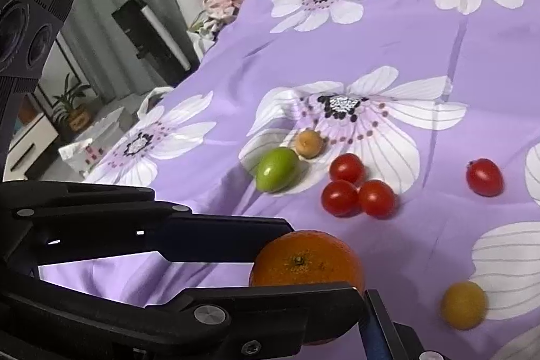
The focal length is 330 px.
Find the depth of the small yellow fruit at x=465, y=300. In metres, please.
Estimated at 0.160 metres.
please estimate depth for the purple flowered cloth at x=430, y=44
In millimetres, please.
It's about 413 millimetres away.
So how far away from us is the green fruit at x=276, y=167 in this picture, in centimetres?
27.4 centimetres, roughly.
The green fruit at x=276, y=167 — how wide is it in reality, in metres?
Around 0.032 metres across.
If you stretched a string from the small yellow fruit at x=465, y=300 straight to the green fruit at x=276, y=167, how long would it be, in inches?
About 7.2 inches, straight-line.
